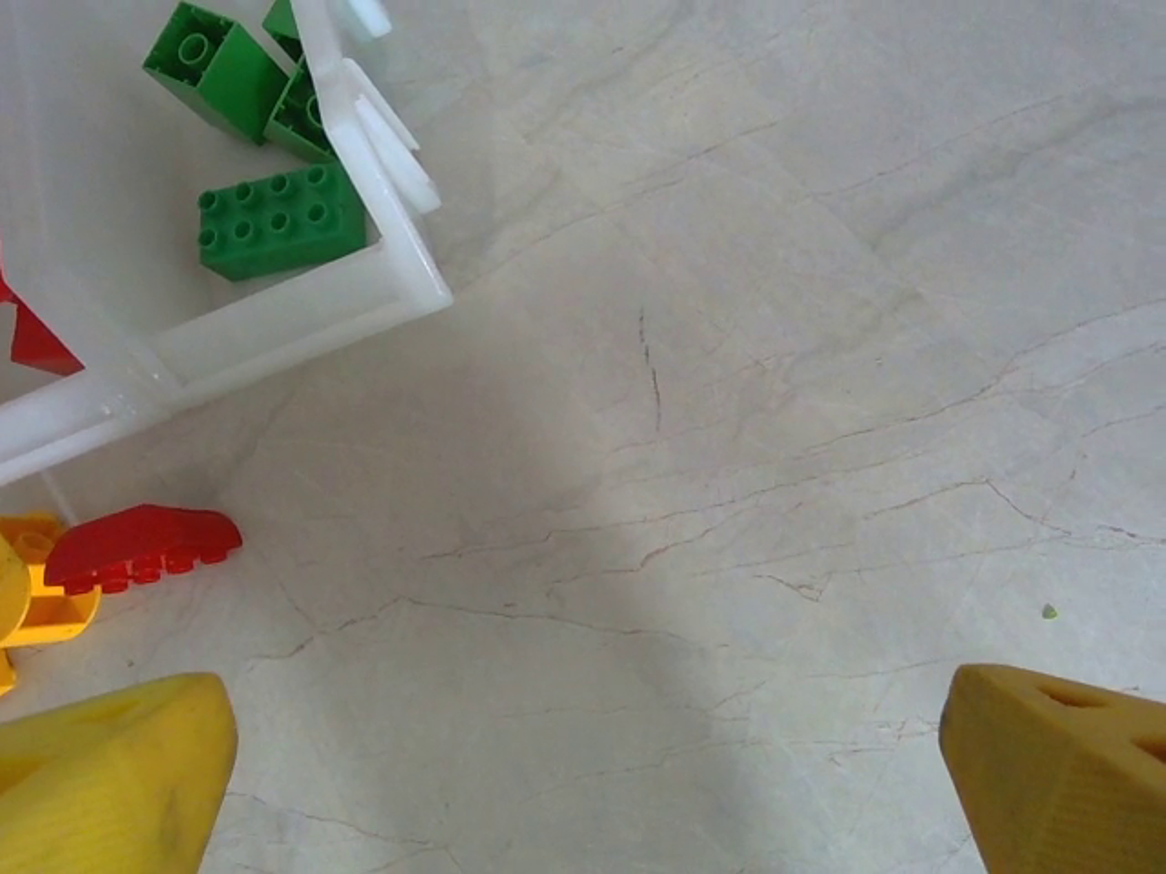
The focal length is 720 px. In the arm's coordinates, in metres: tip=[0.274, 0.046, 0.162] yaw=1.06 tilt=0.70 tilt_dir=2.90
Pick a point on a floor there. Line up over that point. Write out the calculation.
Floor there: at (625, 563)
Going straight down, the gripper lands at: (686, 639)
Gap right in the image ≈ -0.020 m
Gap up in the image ≈ 0.025 m
Image right, in the arm's axes = (cos(yaw), sin(yaw)) = (cos(1.06), sin(1.06)) = (0.489, 0.872)
Image up, in the arm's axes = (-sin(yaw), cos(yaw)) = (-0.872, 0.489)
Move = gap right * image right + gap up * image up = -0.020 * (0.489, 0.872) + 0.025 * (-0.872, 0.489) = (-0.032, -0.005) m
Goal = tip + move = (0.274, 0.046) + (-0.032, -0.005) = (0.242, 0.041) m
Length of the move = sqrt((-0.032)^2 + (-0.005)^2) = 0.032 m
Lined up before the move (within 0.02 m)? 0.032 >= 0.02, so no
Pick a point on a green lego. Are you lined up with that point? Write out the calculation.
Green lego: at (208, 62)
Going straight down, the gripper lands at: (686, 639)
Gap right in the image ≈ -0.172 m
Gap up in the image ≈ 0.220 m
Image right, in the arm's axes = (cos(yaw), sin(yaw)) = (cos(1.06), sin(1.06)) = (0.489, 0.872)
Image up, in the arm's axes = (-sin(yaw), cos(yaw)) = (-0.872, 0.489)
Move = gap right * image right + gap up * image up = -0.172 * (0.489, 0.872) + 0.220 * (-0.872, 0.489) = (-0.276, -0.042) m
Goal = tip + move = (0.274, 0.046) + (-0.276, -0.042) = (-0.002, 0.004) m
Length of the move = sqrt((-0.276)^2 + (-0.042)^2) = 0.279 m
Lined up (within 0.02 m)? 0.279 >= 0.02, so no
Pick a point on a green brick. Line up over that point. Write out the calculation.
Green brick: at (294, 128)
Going straight down, the gripper lands at: (686, 639)
Gap right in the image ≈ -0.143 m
Gap up in the image ≈ 0.195 m
Image right, in the arm's axes = (cos(yaw), sin(yaw)) = (cos(1.06), sin(1.06)) = (0.489, 0.872)
Image up, in the arm's axes = (-sin(yaw), cos(yaw)) = (-0.872, 0.489)
Move = gap right * image right + gap up * image up = -0.143 * (0.489, 0.872) + 0.195 * (-0.872, 0.489) = (-0.240, -0.029) m
Goal = tip + move = (0.274, 0.046) + (-0.240, -0.029) = (0.034, 0.017) m
Length of the move = sqrt((-0.240)^2 + (-0.029)^2) = 0.242 m
Lined up before the move (within 0.02 m)? 0.242 >= 0.02, so no
